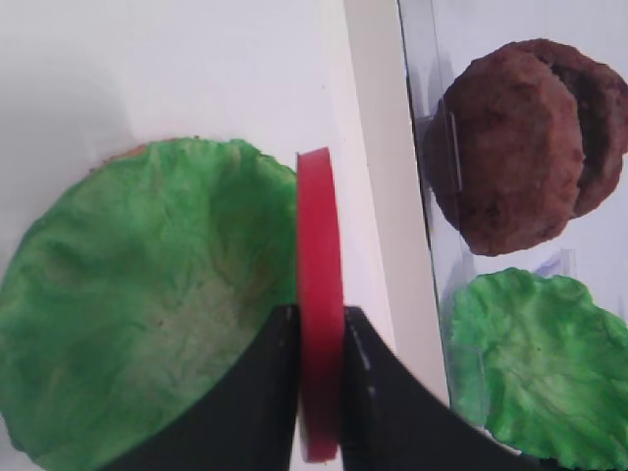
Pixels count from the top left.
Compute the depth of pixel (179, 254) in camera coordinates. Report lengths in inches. About 6.2 in
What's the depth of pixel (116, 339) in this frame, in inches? About 5.8 in
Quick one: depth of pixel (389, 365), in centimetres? About 8.7 cm
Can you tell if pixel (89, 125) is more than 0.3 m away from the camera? No
